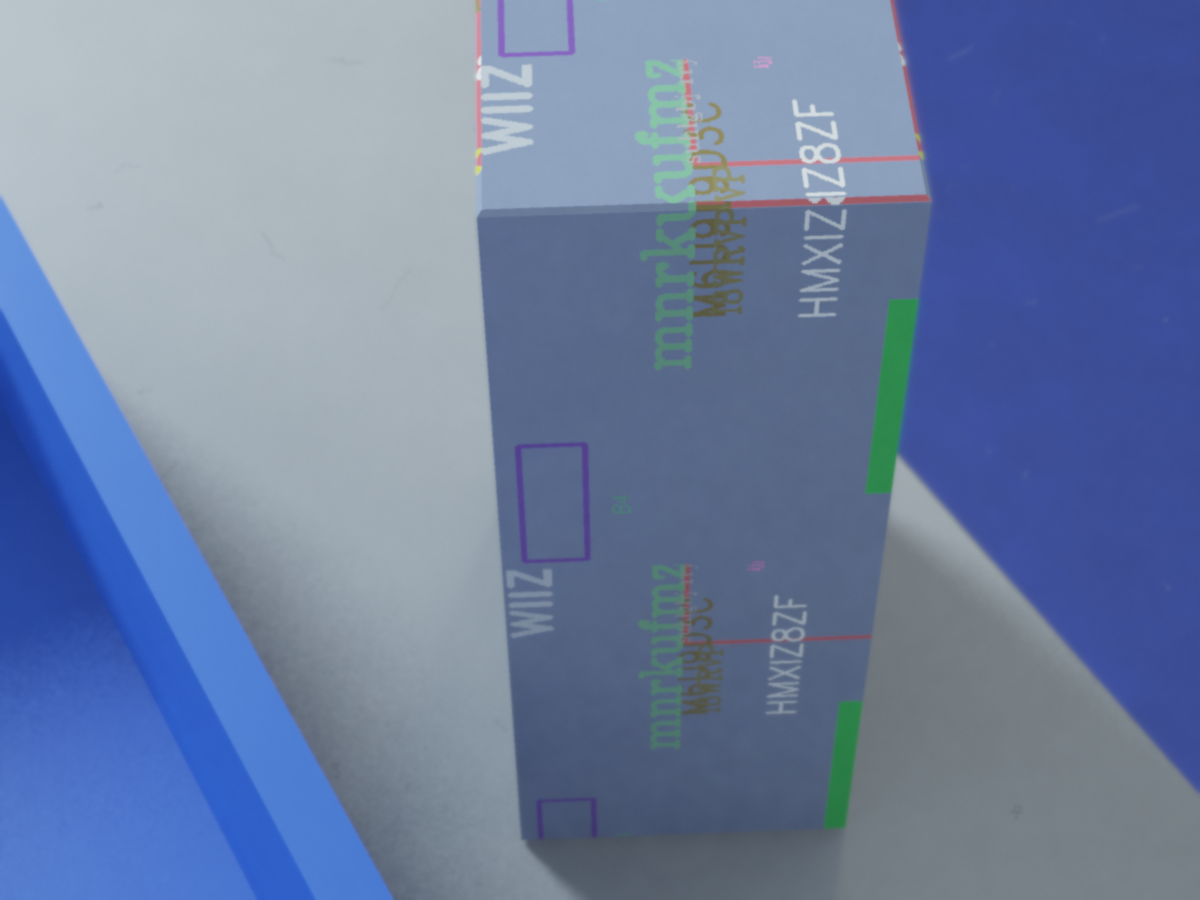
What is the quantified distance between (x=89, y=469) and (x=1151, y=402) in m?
1.165

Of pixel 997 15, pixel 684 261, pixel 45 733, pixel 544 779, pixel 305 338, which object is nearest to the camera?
pixel 684 261

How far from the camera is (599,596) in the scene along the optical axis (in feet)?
1.273

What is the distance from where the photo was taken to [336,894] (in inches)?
14.07

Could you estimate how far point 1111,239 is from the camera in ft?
5.199

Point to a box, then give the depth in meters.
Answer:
(693, 395), 0.349 meters

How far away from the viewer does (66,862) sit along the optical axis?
0.444 m

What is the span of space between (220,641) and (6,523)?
0.420ft

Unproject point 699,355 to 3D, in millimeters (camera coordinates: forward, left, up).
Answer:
(342, -15, 14)

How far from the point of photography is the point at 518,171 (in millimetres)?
324

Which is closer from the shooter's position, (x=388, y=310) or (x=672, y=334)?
(x=672, y=334)

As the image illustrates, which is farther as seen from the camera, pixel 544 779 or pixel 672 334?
pixel 544 779

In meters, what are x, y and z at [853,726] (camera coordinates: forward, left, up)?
(0.422, -0.047, -0.051)

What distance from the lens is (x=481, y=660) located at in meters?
0.477

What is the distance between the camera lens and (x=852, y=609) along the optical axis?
15.49 inches

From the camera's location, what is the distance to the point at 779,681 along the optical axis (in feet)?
1.344

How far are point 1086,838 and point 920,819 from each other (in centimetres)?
3.2
